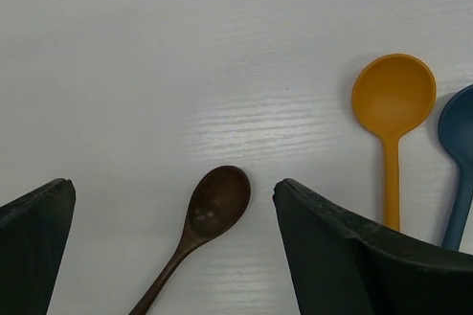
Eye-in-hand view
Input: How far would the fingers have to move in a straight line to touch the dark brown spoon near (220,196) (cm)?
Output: 7.7
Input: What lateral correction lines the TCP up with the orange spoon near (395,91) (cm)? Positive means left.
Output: -12.0
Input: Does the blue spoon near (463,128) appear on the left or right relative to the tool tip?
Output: right
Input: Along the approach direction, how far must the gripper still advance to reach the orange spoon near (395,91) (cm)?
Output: 6.8
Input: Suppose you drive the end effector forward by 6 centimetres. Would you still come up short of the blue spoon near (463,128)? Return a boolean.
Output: False
